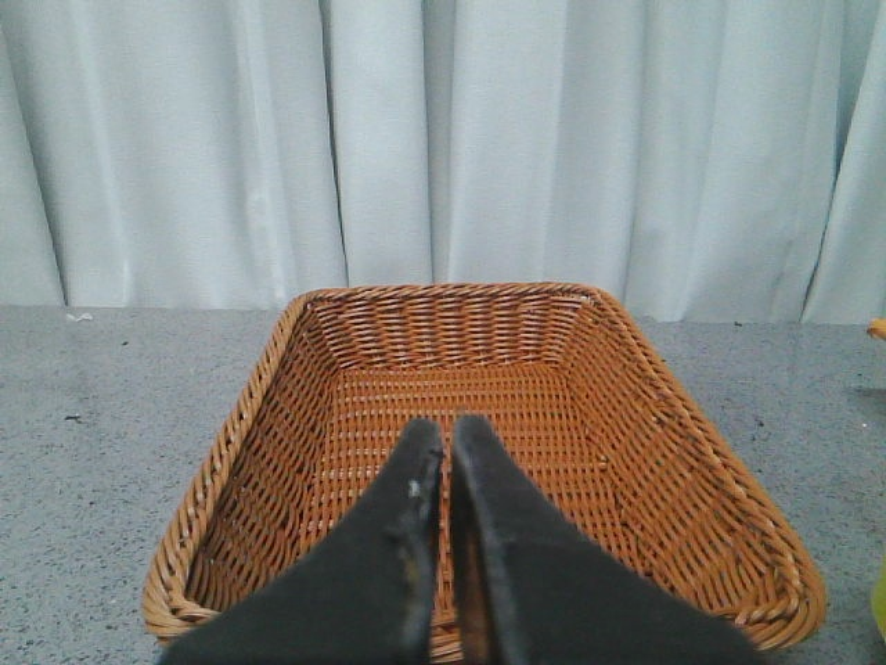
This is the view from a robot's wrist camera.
[request] left/right distance from the fingertips to the brown wicker basket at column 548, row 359
[mm] Digits only. Positive means right.
[reply] 86
[request] What forward distance along the gripper's axis separates the fingertips from the brown wicker basket (mm)? Digits only.
[reply] 375
